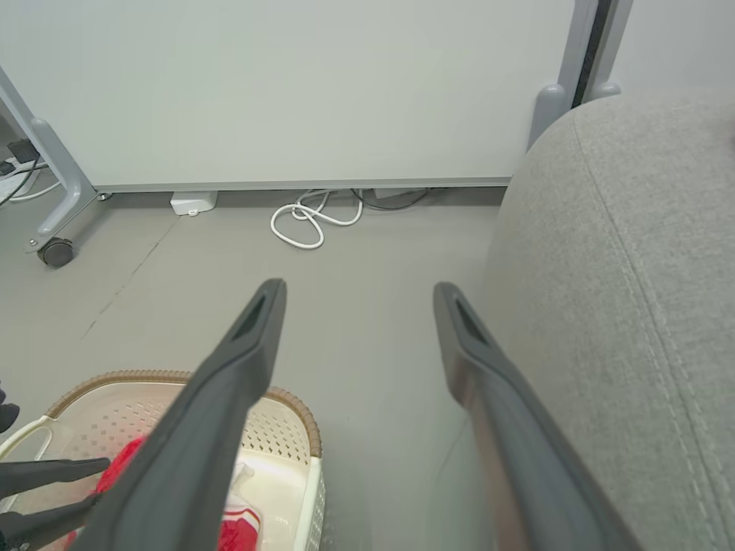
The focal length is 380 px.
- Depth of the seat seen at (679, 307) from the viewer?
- 6.2 inches
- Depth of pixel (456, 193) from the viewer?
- 31.2 inches
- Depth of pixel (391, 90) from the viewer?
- 23.3 inches
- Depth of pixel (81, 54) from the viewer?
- 23.9 inches
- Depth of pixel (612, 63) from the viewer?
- 20.5 inches
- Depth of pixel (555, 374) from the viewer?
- 7.9 inches
